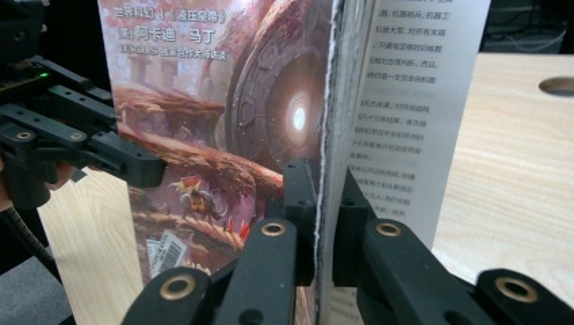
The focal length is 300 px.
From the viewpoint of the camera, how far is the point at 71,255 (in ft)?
1.076

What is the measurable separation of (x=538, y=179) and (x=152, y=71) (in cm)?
31.4

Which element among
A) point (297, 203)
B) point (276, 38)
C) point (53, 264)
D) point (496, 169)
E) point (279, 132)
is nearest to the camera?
point (297, 203)

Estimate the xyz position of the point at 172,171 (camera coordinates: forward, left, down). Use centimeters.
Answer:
(17.1, 6.6, 0.5)

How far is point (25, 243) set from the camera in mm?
306

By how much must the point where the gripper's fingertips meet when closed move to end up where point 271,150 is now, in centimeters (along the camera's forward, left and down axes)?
(3.5, 1.6, -1.2)

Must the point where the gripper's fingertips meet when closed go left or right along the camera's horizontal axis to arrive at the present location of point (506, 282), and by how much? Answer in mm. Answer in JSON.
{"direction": "right", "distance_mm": 32}

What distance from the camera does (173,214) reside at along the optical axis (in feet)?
0.595

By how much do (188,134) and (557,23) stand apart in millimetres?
2500

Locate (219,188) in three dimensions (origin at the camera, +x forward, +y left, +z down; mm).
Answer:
(165, 37, 15)

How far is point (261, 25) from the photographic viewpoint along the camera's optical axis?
115mm

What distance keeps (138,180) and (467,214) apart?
9.90 inches

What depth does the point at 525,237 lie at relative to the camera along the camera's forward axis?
0.219m

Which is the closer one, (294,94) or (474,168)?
(294,94)

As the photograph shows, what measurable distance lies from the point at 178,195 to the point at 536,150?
0.322m

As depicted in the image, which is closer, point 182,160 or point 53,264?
point 182,160

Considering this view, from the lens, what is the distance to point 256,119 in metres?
0.137

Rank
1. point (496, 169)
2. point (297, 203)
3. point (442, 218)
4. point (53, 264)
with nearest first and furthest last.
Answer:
point (297, 203)
point (442, 218)
point (496, 169)
point (53, 264)

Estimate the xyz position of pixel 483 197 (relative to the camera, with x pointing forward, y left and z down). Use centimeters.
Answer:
(25.4, -17.2, 3.0)

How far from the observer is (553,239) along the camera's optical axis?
213mm

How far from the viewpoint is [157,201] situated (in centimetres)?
18.1

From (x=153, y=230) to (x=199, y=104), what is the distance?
0.093m

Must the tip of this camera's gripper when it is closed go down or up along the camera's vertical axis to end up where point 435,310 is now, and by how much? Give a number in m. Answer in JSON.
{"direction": "down", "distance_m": 0.017}

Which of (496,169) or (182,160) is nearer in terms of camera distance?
(182,160)

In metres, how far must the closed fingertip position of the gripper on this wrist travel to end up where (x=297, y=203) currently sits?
0.039

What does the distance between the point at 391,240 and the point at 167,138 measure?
0.455 ft

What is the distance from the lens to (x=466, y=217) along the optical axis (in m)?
0.245
